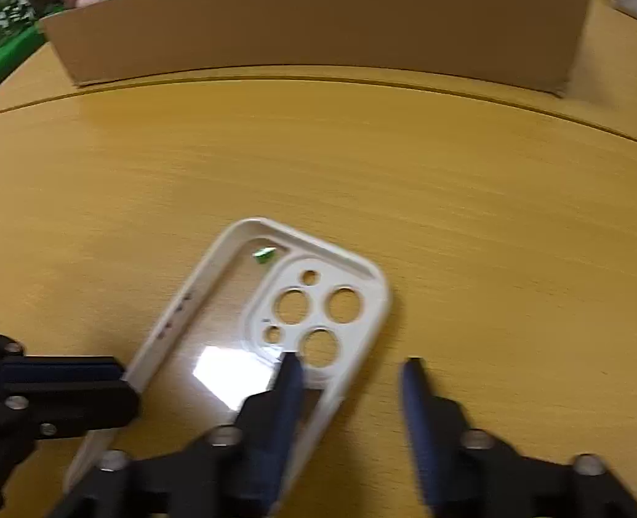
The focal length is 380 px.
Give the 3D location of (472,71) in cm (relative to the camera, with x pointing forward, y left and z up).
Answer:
(21.6, -10.0, 12.6)

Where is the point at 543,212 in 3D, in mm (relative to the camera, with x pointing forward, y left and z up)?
(157, -107, 23)

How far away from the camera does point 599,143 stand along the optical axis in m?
0.180

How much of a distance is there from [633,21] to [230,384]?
66.2 centimetres

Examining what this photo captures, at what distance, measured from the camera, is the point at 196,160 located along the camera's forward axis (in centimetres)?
20.7

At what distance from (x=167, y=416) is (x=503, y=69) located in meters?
0.269

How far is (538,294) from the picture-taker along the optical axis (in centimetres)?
13.6

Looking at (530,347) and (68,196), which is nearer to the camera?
(530,347)

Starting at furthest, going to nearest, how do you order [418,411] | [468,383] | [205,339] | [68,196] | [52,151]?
1. [52,151]
2. [68,196]
3. [205,339]
4. [468,383]
5. [418,411]

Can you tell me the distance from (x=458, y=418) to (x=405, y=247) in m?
0.084

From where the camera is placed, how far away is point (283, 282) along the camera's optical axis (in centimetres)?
15.3

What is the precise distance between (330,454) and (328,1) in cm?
24.1

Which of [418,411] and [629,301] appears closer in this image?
[418,411]

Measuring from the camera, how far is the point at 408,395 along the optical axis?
0.103m

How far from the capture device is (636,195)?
156mm

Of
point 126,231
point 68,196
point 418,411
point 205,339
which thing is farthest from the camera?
point 68,196

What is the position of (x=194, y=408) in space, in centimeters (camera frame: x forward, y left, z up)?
(13.0, 4.8, -5.6)

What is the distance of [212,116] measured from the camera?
0.758ft

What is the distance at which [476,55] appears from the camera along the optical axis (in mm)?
204

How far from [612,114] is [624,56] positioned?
15.7cm

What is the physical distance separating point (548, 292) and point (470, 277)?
0.115 ft

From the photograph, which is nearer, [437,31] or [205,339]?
[205,339]

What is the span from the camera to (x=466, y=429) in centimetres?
8.2
